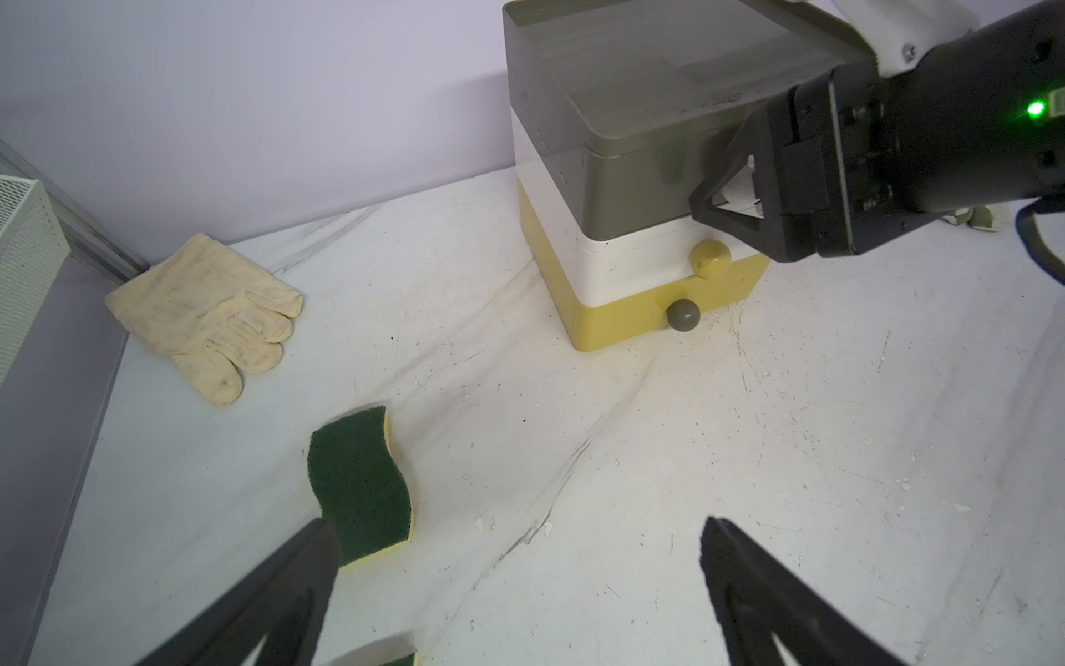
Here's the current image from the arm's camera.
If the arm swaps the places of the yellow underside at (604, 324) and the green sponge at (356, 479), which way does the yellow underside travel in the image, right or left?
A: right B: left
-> B: left
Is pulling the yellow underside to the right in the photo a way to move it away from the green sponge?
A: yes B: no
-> A: yes
